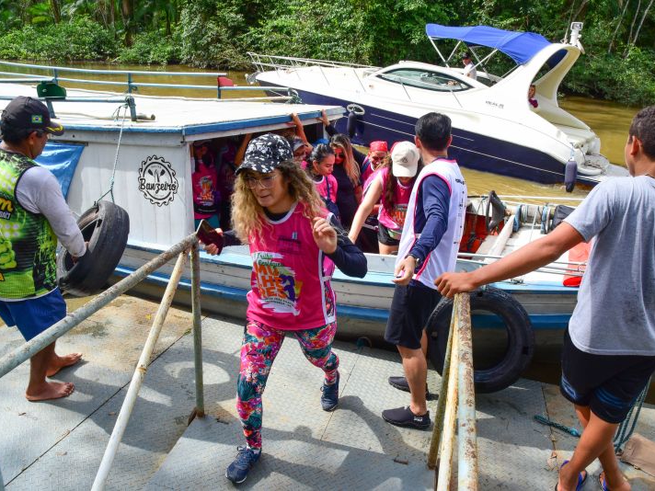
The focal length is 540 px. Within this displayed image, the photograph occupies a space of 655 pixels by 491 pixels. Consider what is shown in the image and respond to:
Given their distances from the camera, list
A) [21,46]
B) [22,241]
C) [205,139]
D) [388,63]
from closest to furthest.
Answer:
[22,241] → [205,139] → [388,63] → [21,46]

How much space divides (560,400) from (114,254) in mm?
3456

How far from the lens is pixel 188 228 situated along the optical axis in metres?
4.96

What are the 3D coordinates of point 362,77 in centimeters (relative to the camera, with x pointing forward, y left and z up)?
(1361, -89, 423)

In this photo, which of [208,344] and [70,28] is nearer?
[208,344]

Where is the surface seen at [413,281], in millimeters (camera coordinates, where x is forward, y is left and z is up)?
(3281, -521, -220)

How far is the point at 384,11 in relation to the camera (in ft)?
65.3

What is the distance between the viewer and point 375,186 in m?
4.18

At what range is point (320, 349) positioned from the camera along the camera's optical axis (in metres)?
3.06

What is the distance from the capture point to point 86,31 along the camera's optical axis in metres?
30.2

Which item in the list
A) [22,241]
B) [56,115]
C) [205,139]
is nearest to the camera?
[22,241]

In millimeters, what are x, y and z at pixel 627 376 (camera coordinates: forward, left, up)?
(2454, -1354, -591)

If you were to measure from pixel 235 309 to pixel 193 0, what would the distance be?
977 inches

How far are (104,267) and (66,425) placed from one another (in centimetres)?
106

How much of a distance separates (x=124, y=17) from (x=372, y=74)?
2497 centimetres

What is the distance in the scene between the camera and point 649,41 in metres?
25.5

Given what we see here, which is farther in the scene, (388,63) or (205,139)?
(388,63)

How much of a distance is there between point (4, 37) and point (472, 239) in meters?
34.3

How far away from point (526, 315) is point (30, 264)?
3398 mm

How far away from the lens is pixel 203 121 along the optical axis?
16.1 feet

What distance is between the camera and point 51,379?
3.98m

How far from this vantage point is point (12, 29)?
32770 mm

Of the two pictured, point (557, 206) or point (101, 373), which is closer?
point (101, 373)
